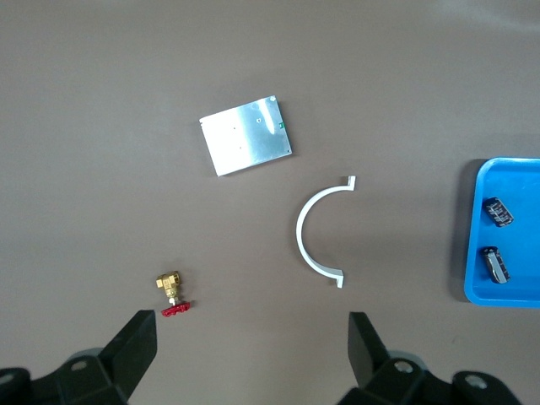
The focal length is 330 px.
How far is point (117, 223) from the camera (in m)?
0.599
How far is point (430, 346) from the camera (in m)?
0.622
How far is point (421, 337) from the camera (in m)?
0.619
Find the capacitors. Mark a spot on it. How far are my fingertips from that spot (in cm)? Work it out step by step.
Where the fingertips would meet: at (252, 329), depth ≈ 16.4 cm
Capacitors: at (498, 212), depth ≈ 55.8 cm
Forward = object depth − fingertip depth = 55.8 − 16.4 = 39.4 cm
Right of the fingertips ≈ 39.8 cm
Down from the fingertips ≈ -5.2 cm
Total distance = √(forward² + right² + down²) = √(39.4² + 39.8² + (-5.2)²) = 56.2 cm
